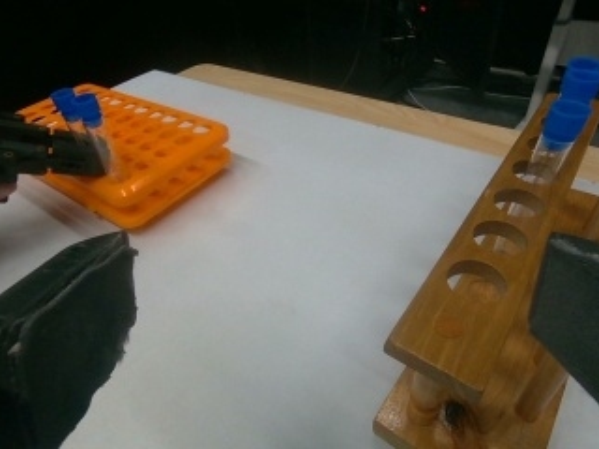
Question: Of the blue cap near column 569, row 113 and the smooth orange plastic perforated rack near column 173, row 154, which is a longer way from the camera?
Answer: the smooth orange plastic perforated rack

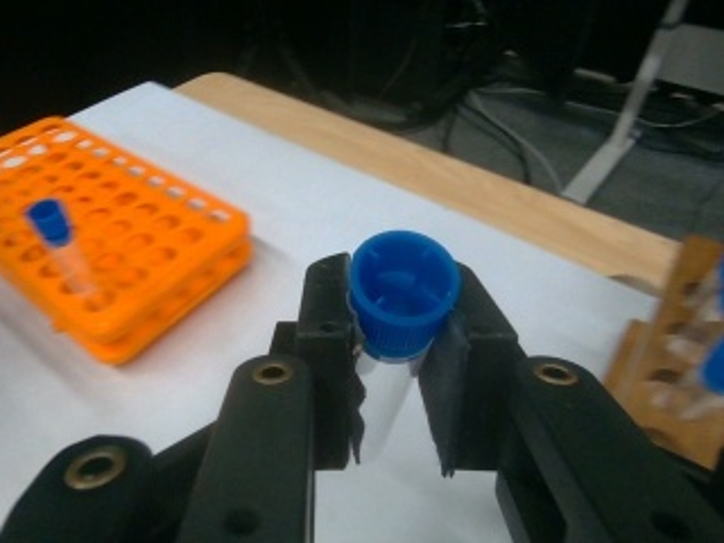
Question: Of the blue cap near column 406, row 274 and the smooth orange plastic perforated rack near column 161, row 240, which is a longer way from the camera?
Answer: the smooth orange plastic perforated rack

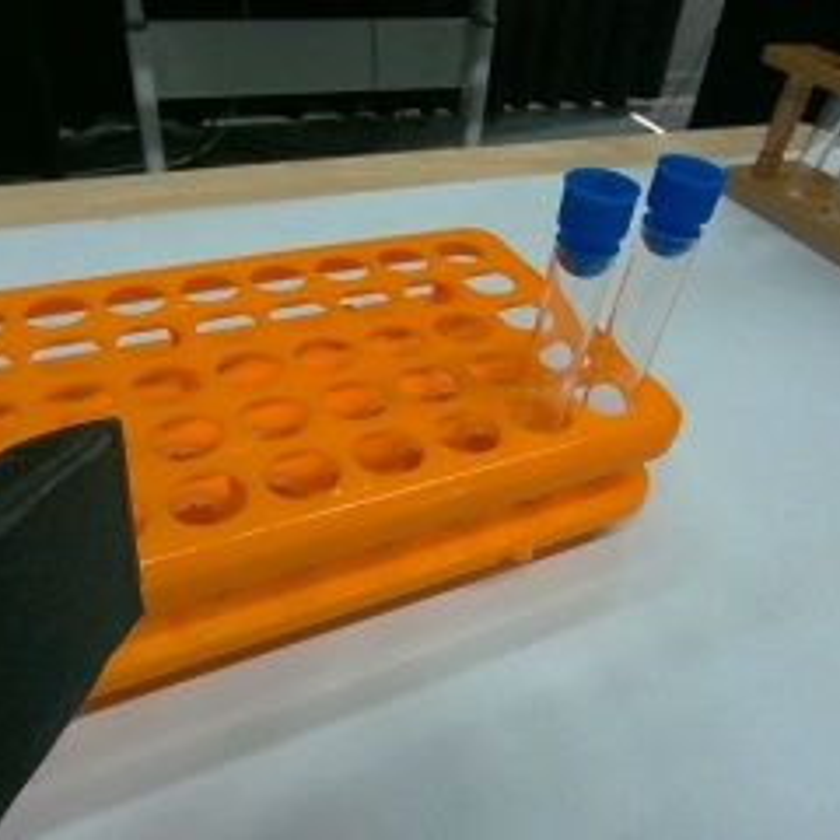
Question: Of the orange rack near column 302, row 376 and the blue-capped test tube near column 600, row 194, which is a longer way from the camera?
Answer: the orange rack

